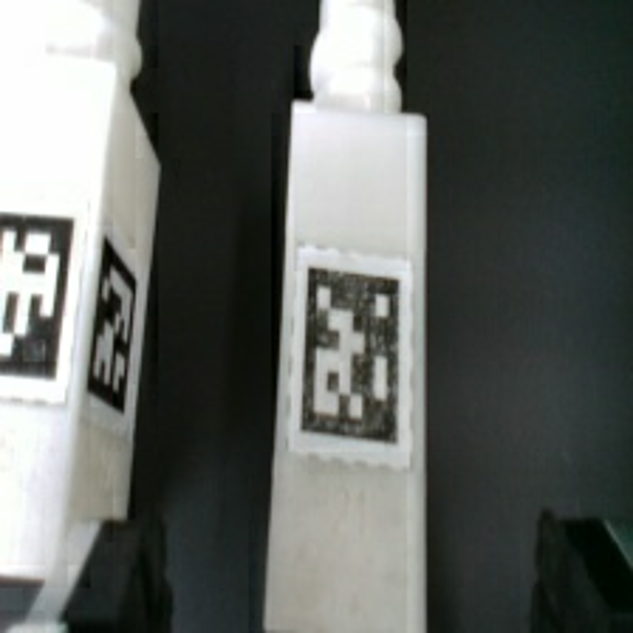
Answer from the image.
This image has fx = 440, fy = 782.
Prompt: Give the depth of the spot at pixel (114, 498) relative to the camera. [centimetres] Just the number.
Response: 10.7

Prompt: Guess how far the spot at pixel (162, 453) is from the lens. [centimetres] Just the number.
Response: 11.7

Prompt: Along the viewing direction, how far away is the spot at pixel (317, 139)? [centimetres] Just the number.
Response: 9.8

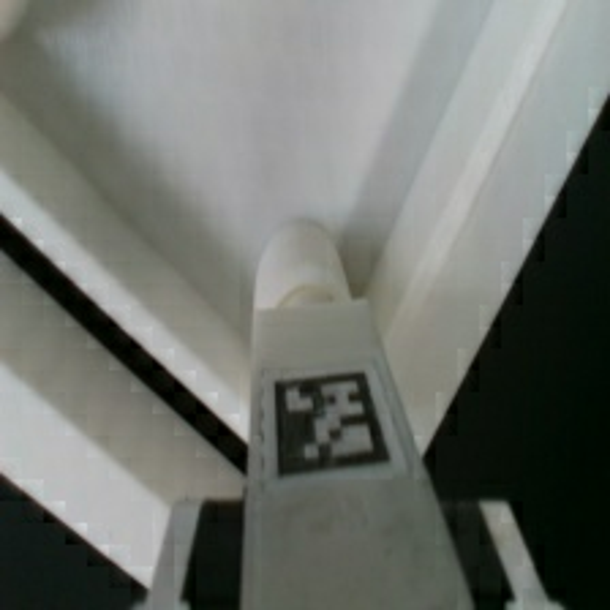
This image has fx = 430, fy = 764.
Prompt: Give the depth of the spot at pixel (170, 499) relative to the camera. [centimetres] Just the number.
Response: 14.0

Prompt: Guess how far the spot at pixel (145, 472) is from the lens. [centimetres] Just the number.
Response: 13.8

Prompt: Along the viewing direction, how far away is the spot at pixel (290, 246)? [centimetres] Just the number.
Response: 14.1

